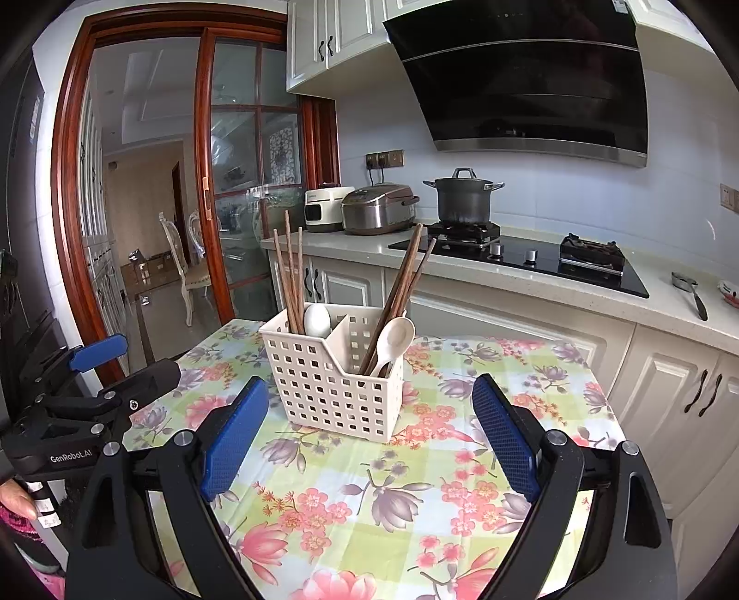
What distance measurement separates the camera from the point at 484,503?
228mm

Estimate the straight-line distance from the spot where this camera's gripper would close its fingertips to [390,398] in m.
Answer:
0.18

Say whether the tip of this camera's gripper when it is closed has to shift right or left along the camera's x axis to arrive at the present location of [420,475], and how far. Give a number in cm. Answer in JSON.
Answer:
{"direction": "right", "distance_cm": 5.4}

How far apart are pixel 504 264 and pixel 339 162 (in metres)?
1.34

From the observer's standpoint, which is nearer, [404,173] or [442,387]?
[442,387]

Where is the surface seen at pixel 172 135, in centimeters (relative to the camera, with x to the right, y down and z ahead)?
(-328.7, -281.0, 322.7)

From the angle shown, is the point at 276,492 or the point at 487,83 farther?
the point at 487,83

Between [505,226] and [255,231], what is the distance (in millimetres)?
1310

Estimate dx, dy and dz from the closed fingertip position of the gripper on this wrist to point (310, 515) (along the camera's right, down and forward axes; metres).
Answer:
(-0.064, 0.179, 0.100)

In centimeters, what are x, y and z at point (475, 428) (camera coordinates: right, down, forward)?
(13.7, 16.2, 33.2)

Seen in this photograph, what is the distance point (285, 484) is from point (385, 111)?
1.61 meters

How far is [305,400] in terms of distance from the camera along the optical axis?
1.071 feet

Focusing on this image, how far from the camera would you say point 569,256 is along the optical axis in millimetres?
680

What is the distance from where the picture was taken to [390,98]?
4.017 ft

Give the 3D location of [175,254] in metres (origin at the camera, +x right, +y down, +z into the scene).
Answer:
(-1.759, -0.458, 2.097)

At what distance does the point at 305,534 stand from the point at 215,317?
2793 millimetres

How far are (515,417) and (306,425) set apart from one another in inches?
12.75

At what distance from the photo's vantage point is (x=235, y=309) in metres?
1.50

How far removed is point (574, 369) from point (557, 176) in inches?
34.37

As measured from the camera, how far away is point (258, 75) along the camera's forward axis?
1164 millimetres

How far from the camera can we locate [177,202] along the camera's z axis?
4.37m

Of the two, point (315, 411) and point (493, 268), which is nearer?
point (315, 411)

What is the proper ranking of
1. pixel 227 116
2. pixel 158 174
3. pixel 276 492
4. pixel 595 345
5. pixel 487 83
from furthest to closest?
pixel 158 174 → pixel 227 116 → pixel 487 83 → pixel 595 345 → pixel 276 492

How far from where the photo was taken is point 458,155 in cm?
113.3

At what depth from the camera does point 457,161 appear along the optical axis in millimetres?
1151

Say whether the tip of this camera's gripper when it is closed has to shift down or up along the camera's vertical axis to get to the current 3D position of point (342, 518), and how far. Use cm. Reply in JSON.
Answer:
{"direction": "down", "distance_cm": 17.8}

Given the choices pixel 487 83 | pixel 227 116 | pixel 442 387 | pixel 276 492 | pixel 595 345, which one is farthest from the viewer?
pixel 227 116
